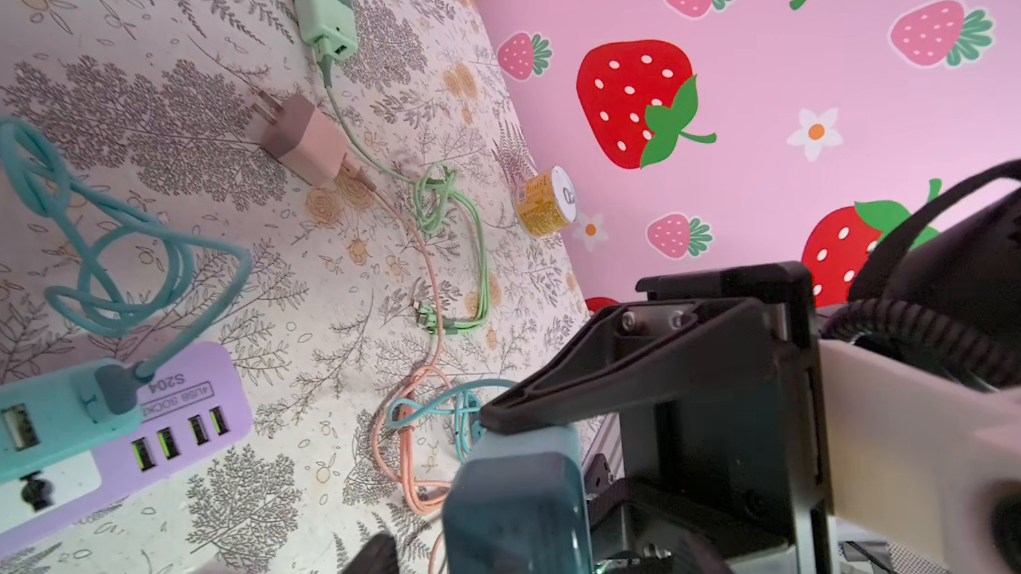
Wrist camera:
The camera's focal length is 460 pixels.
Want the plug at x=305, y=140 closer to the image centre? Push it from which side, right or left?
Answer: left
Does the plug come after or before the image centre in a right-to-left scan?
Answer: after
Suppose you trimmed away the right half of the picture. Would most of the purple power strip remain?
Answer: yes
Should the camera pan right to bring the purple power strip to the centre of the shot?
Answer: no
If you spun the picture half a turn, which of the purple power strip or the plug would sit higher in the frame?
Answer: the purple power strip
